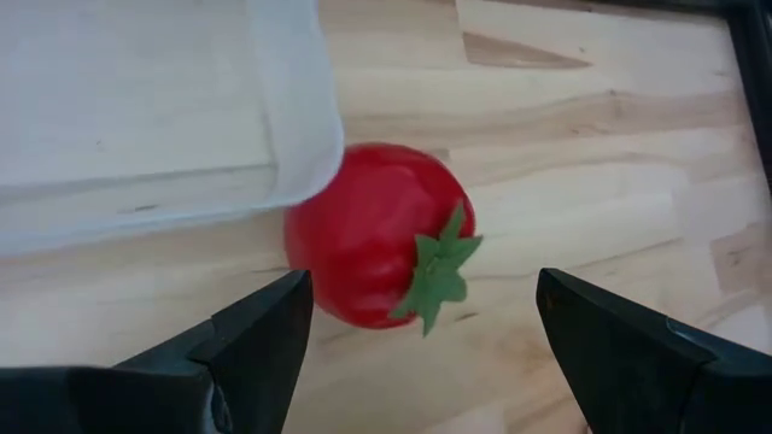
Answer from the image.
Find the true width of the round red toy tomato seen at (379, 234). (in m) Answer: Edge to edge, the round red toy tomato seen at (379, 234) spans 0.064m.
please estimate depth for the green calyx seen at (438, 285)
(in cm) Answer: The z-distance from the camera to the green calyx seen at (438, 285) is 12.8cm.
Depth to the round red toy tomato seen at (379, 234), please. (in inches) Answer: The distance from the camera to the round red toy tomato seen at (379, 234) is 4.9in.
